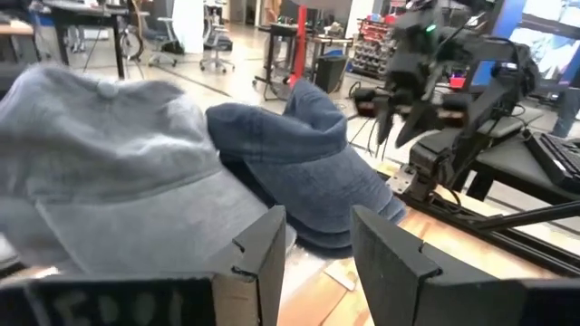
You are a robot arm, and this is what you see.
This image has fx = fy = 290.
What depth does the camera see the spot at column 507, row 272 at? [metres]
Around 0.548 m.
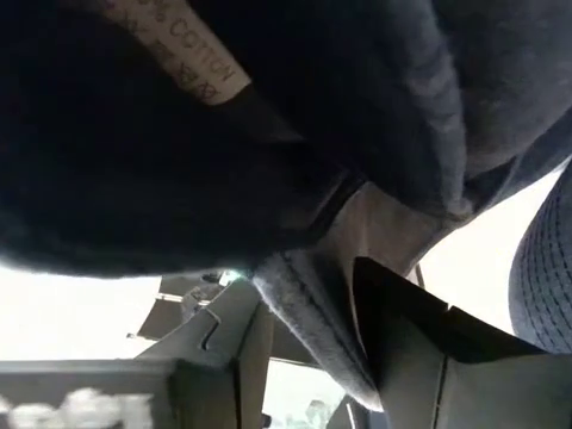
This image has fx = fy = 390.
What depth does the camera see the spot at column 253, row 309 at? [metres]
Around 0.075 m.
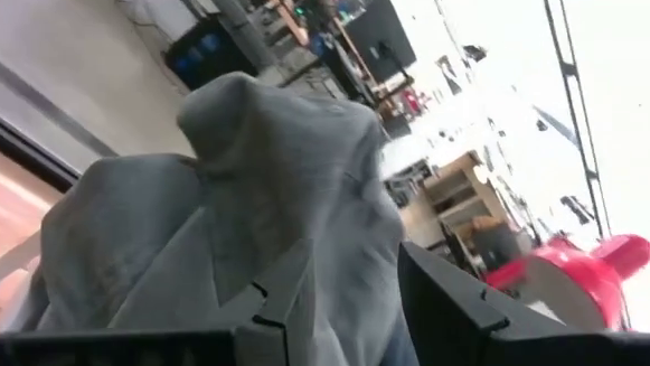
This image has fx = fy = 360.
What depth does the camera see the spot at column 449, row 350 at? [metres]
Around 0.072 m.
